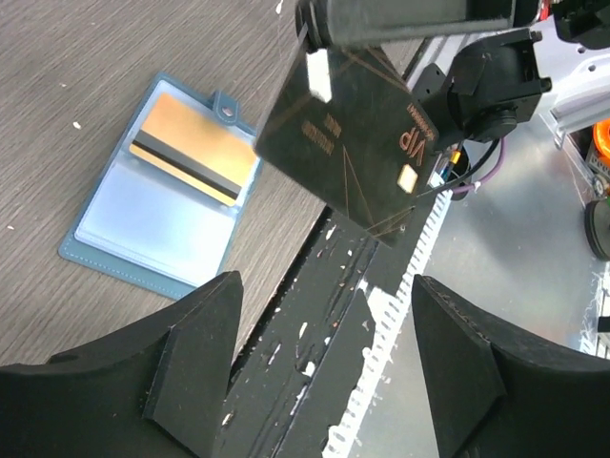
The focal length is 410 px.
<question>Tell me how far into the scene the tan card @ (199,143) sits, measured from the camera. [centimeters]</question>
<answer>Roughly 31.9 centimeters from the viewpoint.</answer>
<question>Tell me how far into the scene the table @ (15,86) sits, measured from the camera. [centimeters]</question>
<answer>Roughly 26.6 centimeters from the viewpoint.</answer>
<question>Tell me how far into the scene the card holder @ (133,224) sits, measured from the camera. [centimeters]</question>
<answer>Roughly 28.3 centimeters from the viewpoint.</answer>
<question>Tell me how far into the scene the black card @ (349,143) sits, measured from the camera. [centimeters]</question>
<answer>Roughly 13.0 centimeters from the viewpoint.</answer>
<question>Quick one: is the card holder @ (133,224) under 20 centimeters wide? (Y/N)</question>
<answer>Y</answer>
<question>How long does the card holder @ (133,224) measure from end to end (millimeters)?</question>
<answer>Roughly 157 millimeters.</answer>
